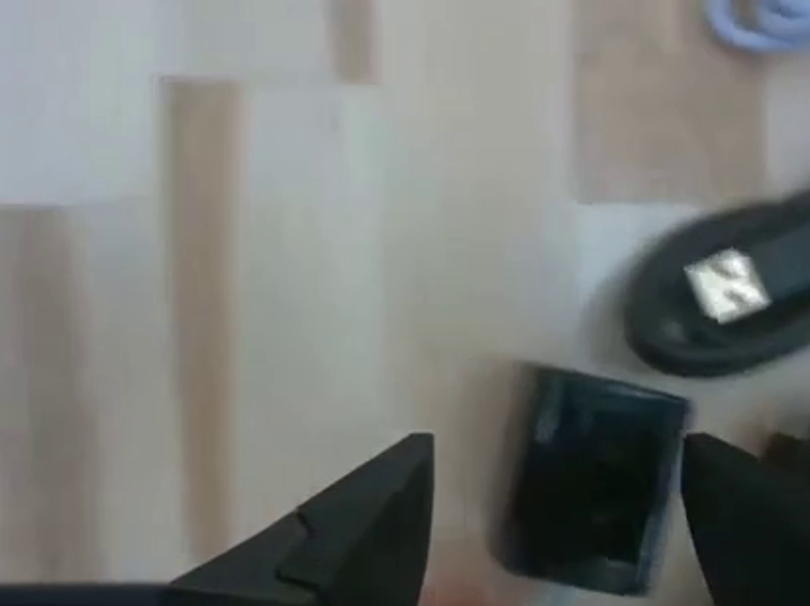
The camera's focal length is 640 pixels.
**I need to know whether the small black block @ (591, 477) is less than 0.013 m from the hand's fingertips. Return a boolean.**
False

